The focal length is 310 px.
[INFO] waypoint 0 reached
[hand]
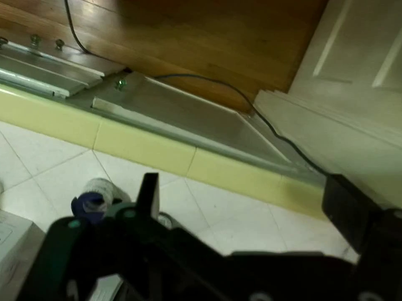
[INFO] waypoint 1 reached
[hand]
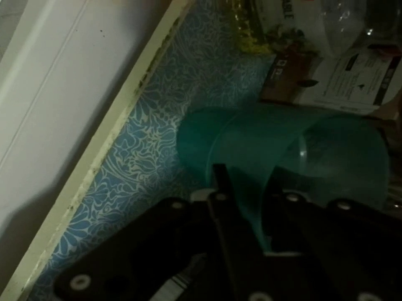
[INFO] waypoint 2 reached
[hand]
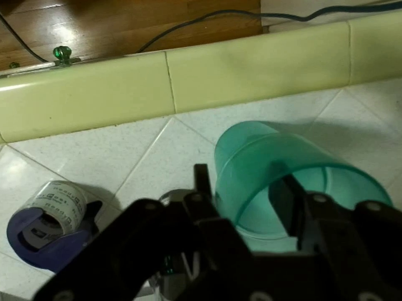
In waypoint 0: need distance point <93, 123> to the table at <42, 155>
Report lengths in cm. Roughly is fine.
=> 10 cm
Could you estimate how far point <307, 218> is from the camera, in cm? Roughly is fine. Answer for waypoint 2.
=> 12 cm
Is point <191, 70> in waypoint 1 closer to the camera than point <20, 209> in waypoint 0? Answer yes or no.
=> yes
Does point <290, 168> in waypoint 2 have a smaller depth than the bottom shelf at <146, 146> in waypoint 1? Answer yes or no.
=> yes
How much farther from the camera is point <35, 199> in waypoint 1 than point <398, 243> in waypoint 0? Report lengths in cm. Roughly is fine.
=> 20 cm
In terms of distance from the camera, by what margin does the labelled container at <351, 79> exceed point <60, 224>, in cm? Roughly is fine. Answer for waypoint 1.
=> 8 cm
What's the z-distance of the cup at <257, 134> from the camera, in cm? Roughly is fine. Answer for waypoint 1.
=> 17 cm
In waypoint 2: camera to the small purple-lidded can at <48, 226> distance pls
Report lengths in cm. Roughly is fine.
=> 25 cm
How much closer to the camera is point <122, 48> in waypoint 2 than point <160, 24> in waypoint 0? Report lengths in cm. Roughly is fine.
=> 17 cm
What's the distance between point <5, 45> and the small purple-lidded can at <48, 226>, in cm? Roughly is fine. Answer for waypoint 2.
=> 109 cm
